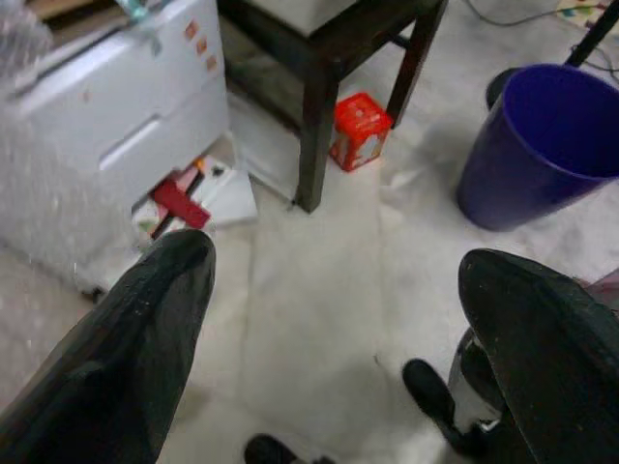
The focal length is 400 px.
**Question:** If you measured straight from pixel (200,16) to pixel (304,424) with a ruler, what would you get?
(A) 168.8 cm
(B) 108.0 cm
(C) 69.1 cm
**Answer:** (C) 69.1 cm

**Question:** depth from camera for pixel (533,243)
(A) 50.3 cm
(B) 27.1 cm
(C) 93.1 cm
**Answer:** (C) 93.1 cm

**Question:** Along the viewing direction, how far away is pixel (550,366)?
(A) 1.5 cm
(B) 14.8 cm
(C) 6.8 cm
(D) 3.2 cm
**Answer:** (C) 6.8 cm

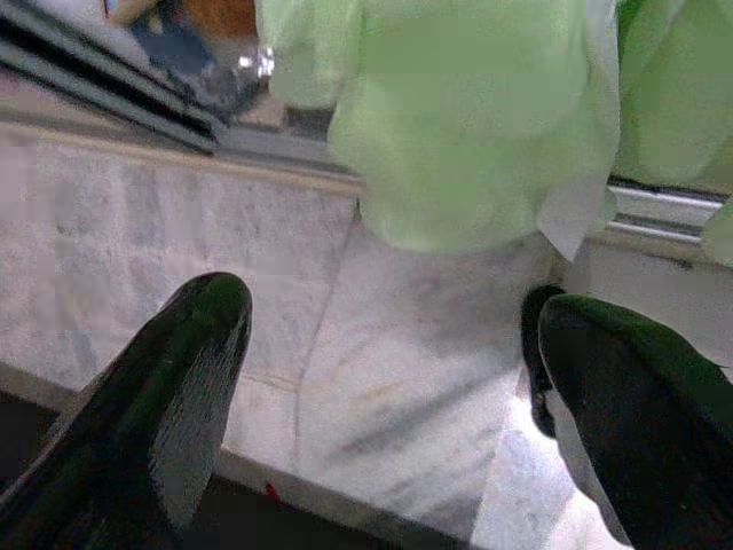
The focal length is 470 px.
**Question:** If you measured straight from pixel (324,447) to pixel (496,415) with a ruler, what would you get?
(A) 26.5 cm
(B) 48.0 cm
**Answer:** (A) 26.5 cm

**Question:** depth from camera for pixel (277,410)
(A) 30.5 cm
(B) 47.3 cm
(C) 114.1 cm
(D) 73.5 cm
**Answer:** (D) 73.5 cm

**Question:** Along the viewing direction, how far away is pixel (324,447)?
(A) 71.3 cm
(B) 132.7 cm
(C) 38.3 cm
**Answer:** (A) 71.3 cm

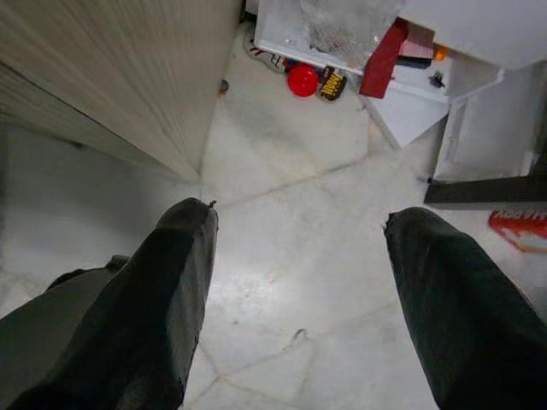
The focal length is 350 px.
**Question:** If you measured straight from pixel (397,61) to pixel (458,26) with a ruler, what would you get?
(A) 15.3 cm
(B) 9.0 cm
(C) 26.0 cm
**Answer:** (A) 15.3 cm

**Question:** depth from camera for pixel (458,26)
(A) 43.7 cm
(B) 20.8 cm
**Answer:** (A) 43.7 cm

**Question:** Along the viewing direction, how far away is pixel (542,99)?
(A) 107.0 cm
(B) 50.5 cm
(C) 23.9 cm
(D) 11.3 cm
**Answer:** (B) 50.5 cm

